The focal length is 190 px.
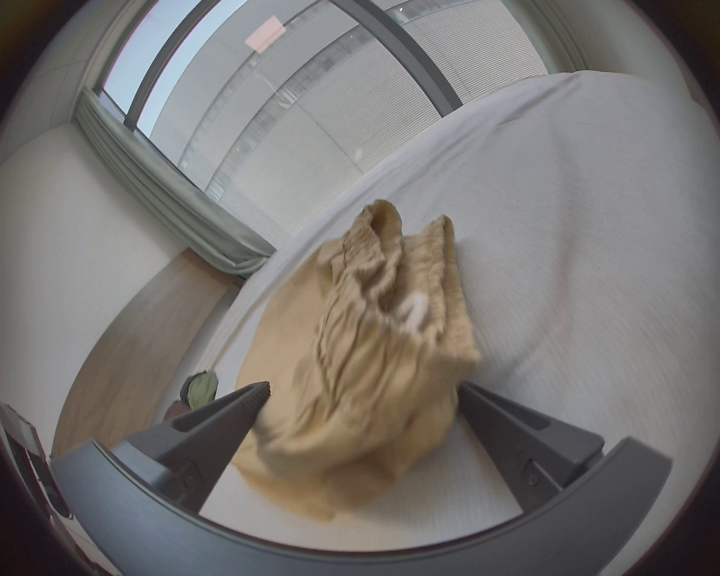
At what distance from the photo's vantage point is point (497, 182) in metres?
0.148

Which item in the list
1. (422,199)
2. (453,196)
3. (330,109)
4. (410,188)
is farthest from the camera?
(330,109)

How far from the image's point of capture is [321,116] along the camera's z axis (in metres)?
0.793

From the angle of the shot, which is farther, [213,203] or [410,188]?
[213,203]

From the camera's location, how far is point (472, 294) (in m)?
0.104

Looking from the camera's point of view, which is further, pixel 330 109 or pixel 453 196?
pixel 330 109

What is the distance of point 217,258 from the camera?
1026 millimetres

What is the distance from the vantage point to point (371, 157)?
36.53 inches

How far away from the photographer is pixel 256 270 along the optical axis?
1.137 m

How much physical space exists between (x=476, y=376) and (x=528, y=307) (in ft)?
0.139

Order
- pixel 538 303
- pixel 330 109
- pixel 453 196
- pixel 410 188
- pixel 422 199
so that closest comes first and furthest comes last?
pixel 538 303
pixel 453 196
pixel 422 199
pixel 410 188
pixel 330 109

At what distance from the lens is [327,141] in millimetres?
874

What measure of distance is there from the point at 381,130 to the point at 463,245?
1067mm

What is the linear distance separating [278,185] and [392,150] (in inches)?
26.47

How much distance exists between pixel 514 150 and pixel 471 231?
149mm

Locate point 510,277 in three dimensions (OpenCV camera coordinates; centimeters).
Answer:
(8.5, -0.6, 9.2)

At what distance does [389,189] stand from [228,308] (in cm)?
118.0

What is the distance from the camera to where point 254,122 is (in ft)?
2.550

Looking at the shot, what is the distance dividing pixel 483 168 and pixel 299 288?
0.828ft

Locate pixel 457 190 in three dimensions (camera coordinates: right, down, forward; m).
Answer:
(0.109, -0.109, 0.187)

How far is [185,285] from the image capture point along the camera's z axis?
88.4 cm

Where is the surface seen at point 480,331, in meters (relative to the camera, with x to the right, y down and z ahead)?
(0.062, 0.022, 0.088)

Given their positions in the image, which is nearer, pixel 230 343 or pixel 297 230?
pixel 230 343
